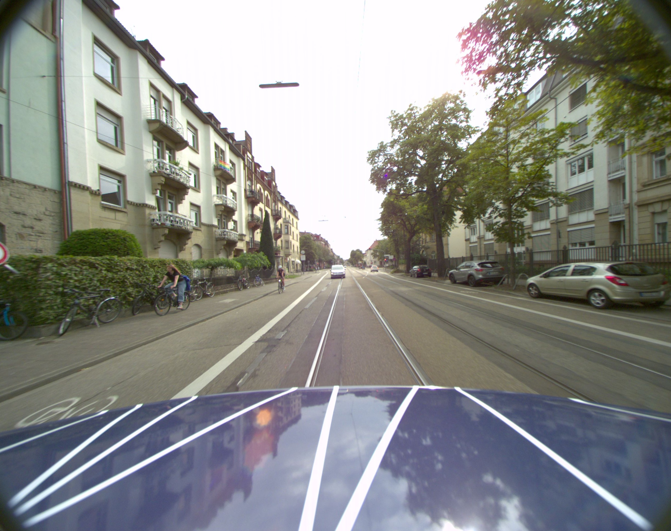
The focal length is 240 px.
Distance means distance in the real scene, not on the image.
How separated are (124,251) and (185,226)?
9605mm

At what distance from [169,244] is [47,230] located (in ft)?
23.1

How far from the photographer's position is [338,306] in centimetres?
958

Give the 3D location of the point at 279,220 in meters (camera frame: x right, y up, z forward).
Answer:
(-11.11, 9.29, 45.89)

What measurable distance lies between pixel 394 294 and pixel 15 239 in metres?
16.4

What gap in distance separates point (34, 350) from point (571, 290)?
49.6ft

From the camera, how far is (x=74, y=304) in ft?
20.9

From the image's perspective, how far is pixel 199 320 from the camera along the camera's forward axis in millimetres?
7809

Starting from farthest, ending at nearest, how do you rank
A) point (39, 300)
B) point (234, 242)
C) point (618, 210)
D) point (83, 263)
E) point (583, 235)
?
point (234, 242), point (583, 235), point (618, 210), point (83, 263), point (39, 300)

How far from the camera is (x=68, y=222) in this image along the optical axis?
435 inches

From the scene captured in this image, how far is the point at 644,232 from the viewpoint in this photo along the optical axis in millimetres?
14825

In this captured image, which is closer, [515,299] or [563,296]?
[563,296]

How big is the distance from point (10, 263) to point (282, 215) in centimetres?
4540

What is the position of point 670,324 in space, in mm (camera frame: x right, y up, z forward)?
(8255, -1388, 5823)

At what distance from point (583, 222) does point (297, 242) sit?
179 feet

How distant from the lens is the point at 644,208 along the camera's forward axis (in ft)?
48.5

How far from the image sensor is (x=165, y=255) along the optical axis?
17.0 meters

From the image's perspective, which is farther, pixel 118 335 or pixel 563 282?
pixel 563 282

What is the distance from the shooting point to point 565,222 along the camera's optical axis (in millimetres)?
20075

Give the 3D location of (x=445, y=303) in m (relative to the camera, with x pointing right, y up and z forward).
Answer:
(4.33, -1.40, 9.39)

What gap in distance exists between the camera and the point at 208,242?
22.7m

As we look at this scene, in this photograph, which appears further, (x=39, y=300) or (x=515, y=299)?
(x=515, y=299)

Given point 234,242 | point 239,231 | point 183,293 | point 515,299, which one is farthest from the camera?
point 239,231
